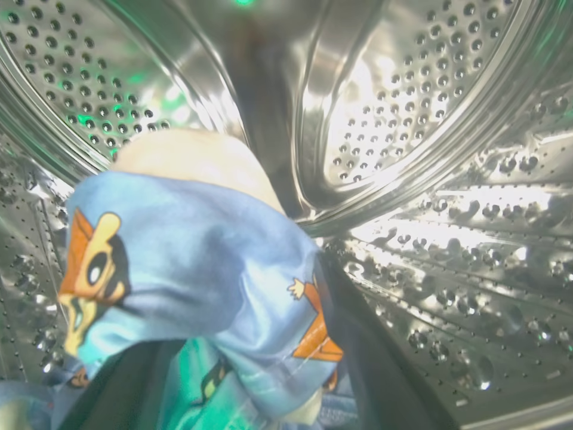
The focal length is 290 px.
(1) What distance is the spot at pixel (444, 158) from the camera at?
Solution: Approx. 323 mm.
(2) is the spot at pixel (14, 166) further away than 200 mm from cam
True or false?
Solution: True.
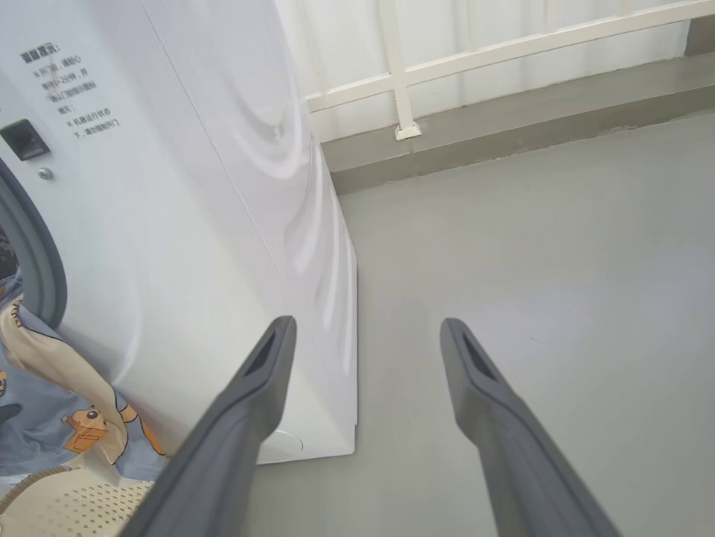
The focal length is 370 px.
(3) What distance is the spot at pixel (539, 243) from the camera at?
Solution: Approx. 613 mm.
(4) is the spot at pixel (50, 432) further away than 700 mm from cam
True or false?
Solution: False.
